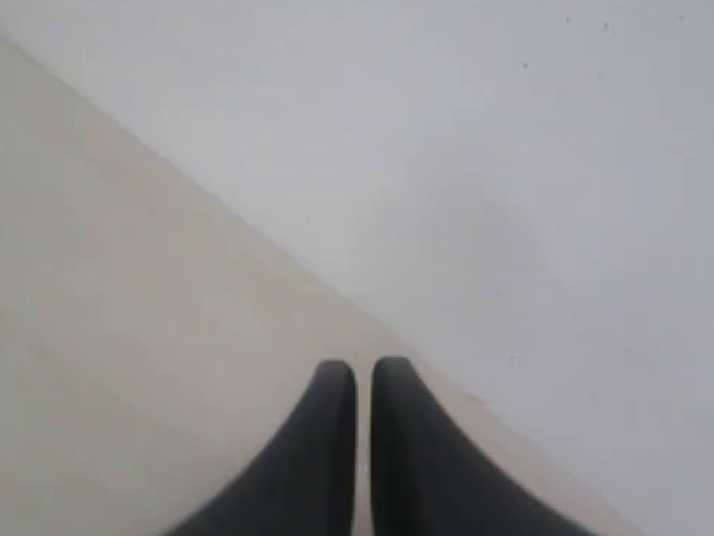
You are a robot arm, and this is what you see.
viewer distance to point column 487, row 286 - 703 millimeters.
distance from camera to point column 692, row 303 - 700 millimeters.
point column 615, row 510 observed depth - 812 millimeters.
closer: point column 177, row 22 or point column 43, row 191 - Point column 43, row 191.
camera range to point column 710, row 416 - 754 millimeters.
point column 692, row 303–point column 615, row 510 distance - 263 millimeters.
